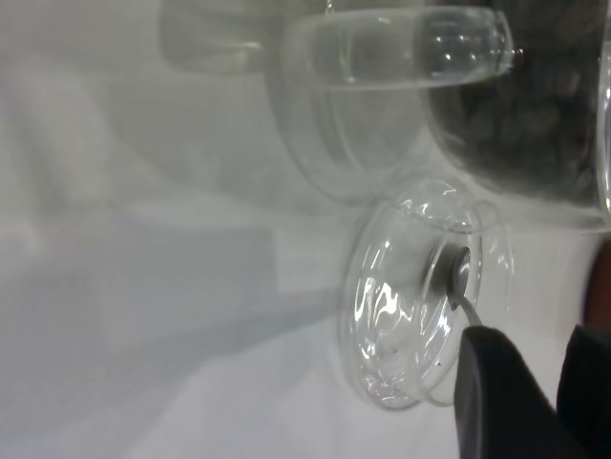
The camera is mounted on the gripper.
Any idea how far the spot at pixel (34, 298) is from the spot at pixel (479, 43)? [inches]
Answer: 3.9
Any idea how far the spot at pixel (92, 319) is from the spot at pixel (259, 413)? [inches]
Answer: 2.7
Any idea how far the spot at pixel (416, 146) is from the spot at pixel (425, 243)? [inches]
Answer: 1.6
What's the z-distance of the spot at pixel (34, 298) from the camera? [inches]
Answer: 4.6
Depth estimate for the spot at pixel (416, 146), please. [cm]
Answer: 21.6
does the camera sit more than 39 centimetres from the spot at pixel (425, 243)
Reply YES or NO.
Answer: NO
